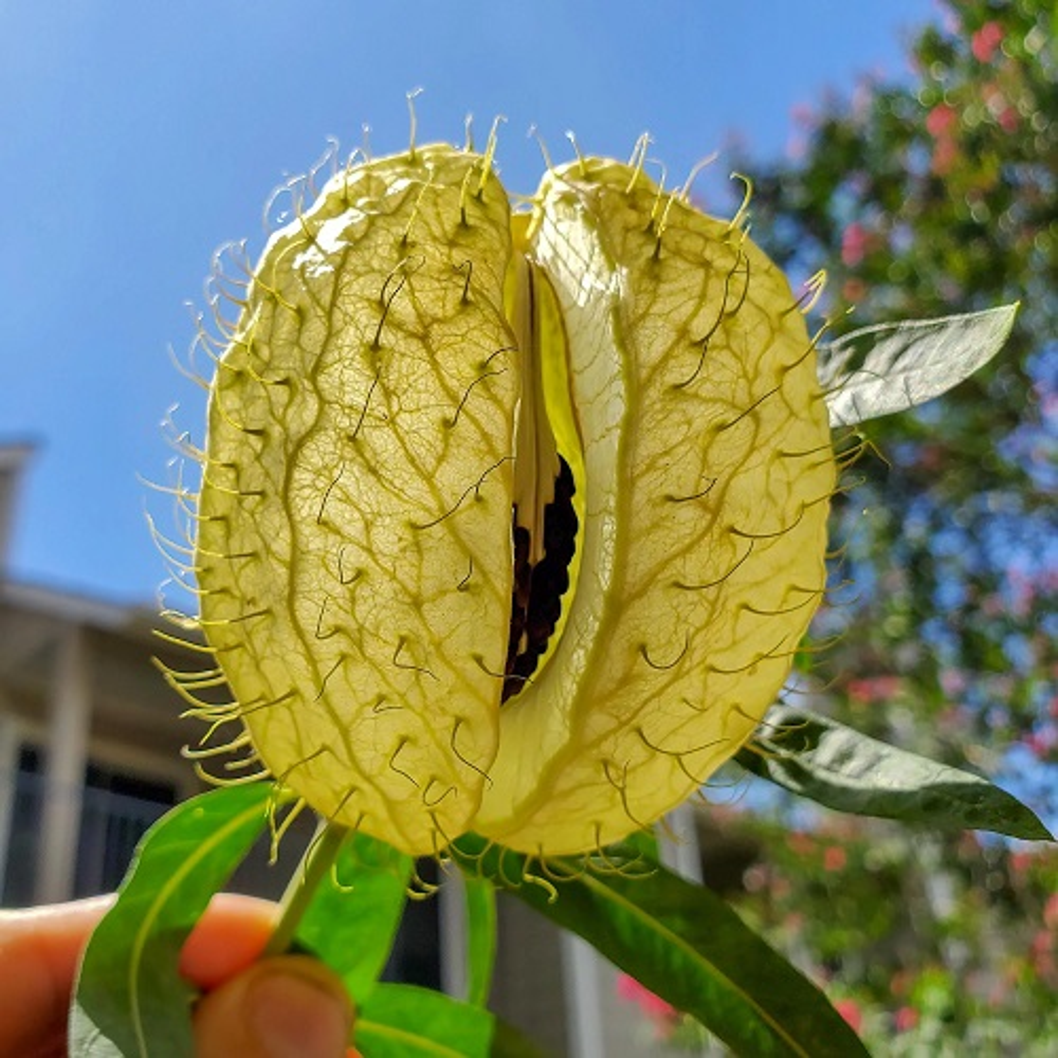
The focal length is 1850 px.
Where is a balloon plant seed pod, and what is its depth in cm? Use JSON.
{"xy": [508, 500], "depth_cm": 17.9}
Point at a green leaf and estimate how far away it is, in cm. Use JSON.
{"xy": [906, 362], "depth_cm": 20.2}
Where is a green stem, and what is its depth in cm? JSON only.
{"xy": [305, 885], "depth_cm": 20.3}
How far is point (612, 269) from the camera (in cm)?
18.2
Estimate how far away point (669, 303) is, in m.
0.181
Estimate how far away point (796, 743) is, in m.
0.209
